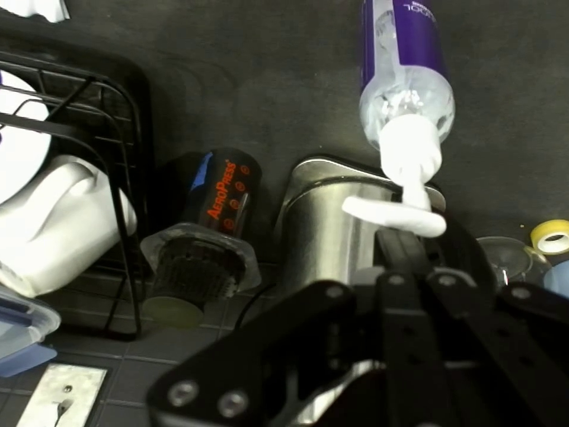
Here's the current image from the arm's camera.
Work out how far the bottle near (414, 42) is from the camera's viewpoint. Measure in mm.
218 mm

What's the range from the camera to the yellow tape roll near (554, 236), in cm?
45.9 cm

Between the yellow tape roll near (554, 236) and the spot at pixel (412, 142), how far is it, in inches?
14.6 in

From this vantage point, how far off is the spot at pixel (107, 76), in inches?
13.8 in

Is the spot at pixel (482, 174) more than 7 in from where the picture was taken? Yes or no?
Yes

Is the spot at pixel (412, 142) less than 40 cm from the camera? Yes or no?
Yes

